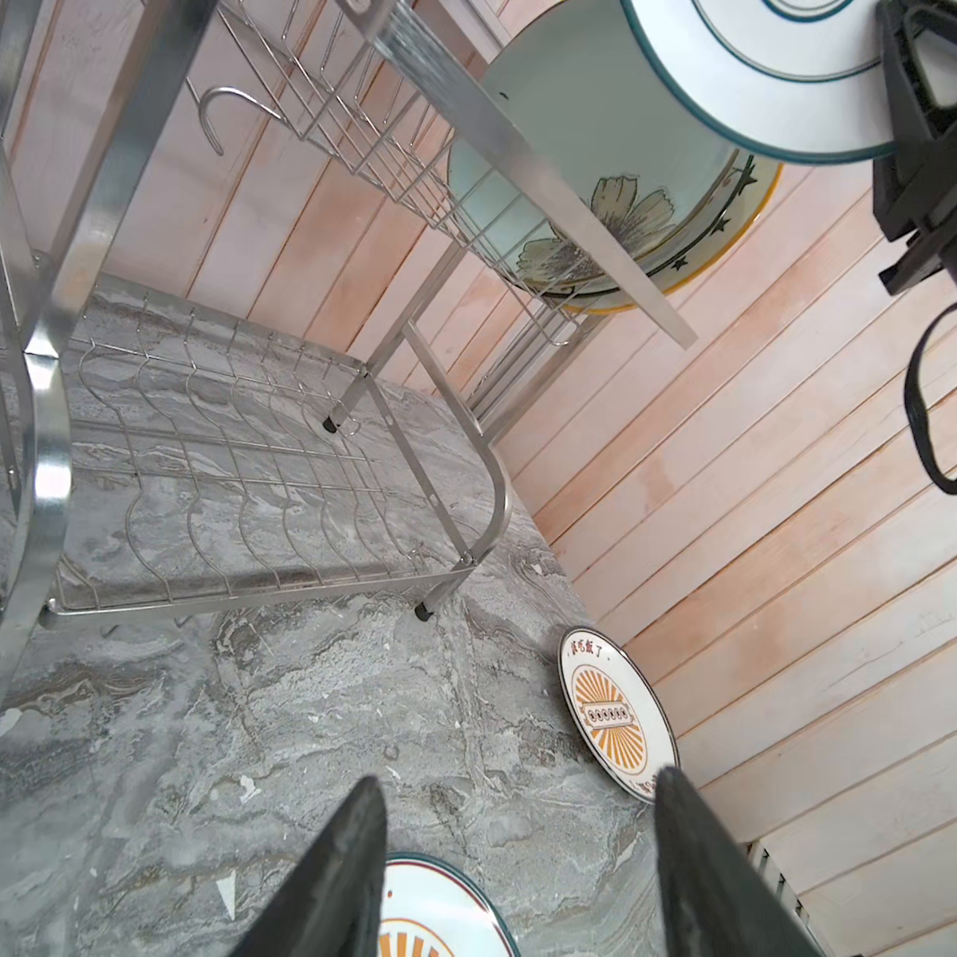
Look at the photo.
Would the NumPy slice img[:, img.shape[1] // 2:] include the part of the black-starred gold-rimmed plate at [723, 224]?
yes
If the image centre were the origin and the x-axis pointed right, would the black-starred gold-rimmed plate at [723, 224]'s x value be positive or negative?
positive
